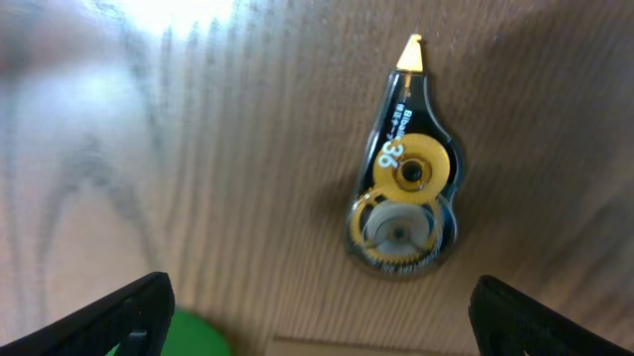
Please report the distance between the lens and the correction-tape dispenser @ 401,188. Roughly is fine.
approximately 133 millimeters
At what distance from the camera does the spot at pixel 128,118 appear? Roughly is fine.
approximately 124 millimeters
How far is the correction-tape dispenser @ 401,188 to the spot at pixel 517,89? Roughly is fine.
approximately 56 millimeters
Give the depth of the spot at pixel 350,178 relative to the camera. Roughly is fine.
approximately 136 millimeters
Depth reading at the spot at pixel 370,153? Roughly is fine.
approximately 129 millimeters
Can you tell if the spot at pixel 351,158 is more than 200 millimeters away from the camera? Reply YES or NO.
NO
